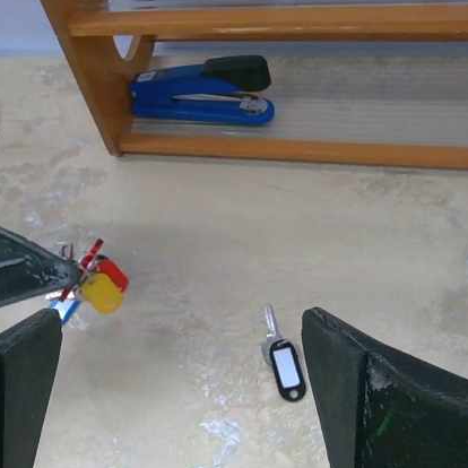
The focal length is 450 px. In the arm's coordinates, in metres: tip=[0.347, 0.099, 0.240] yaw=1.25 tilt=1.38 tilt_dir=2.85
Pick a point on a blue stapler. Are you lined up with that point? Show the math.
Blue stapler: pixel (215, 92)
Spot straight below the gripper: (229, 424)
Gap right in the picture ~ 0.005 m, after correcting for the viewing angle (in raw pixels, the point is left of the landing spot)
Gap up in the picture ~ 0.309 m
Picture right, in the arm's axes = (cos(yaw), sin(yaw)) = (cos(1.25), sin(1.25)) = (0.315, 0.949)
Picture up, in the arm's axes = (-sin(yaw), cos(yaw)) = (-0.949, 0.315)
Move = gap right * picture right + gap up * picture up = 0.005 * (0.315, 0.949) + 0.309 * (-0.949, 0.315) = (-0.292, 0.102) m
New position = tip + move = (0.347, 0.099) + (-0.292, 0.102) = (0.055, 0.201) m
Length of the move = sqrt((-0.292)**2 + 0.102**2) = 0.309 m
Lined up (within 0.02 m)? 0.309 >= 0.02, so no
